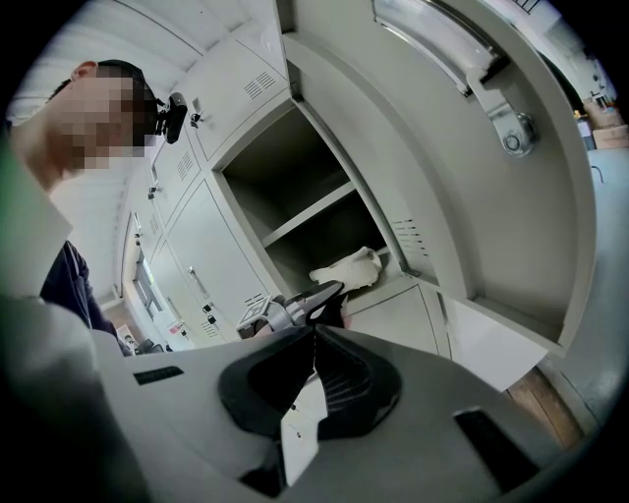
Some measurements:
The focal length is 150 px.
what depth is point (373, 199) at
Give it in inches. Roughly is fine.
9 inches.
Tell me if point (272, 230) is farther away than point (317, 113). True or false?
True.
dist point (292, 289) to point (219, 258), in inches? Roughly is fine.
8 inches.
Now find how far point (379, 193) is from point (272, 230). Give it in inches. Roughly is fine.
13 inches.
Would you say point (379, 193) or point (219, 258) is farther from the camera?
Point (219, 258).
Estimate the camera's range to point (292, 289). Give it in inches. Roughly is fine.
15 inches.
